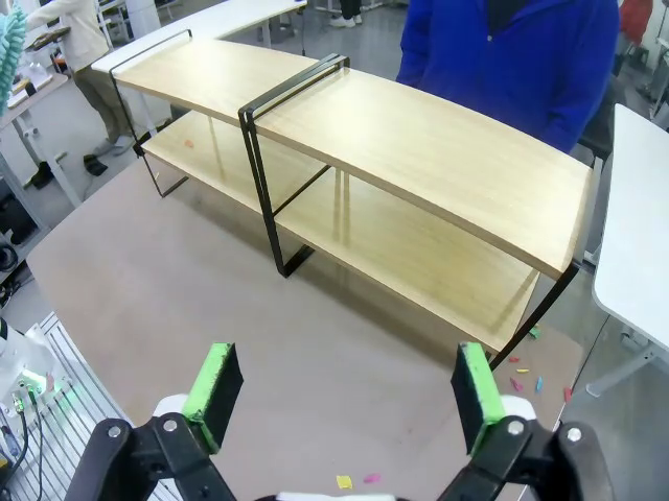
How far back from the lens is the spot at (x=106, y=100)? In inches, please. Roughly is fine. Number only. 69
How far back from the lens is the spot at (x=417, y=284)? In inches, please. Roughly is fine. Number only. 20
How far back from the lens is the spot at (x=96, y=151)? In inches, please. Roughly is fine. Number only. 86
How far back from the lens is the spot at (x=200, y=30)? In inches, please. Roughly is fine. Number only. 60
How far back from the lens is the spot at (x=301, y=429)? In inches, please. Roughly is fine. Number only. 22
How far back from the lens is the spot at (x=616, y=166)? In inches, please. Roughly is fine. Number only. 36
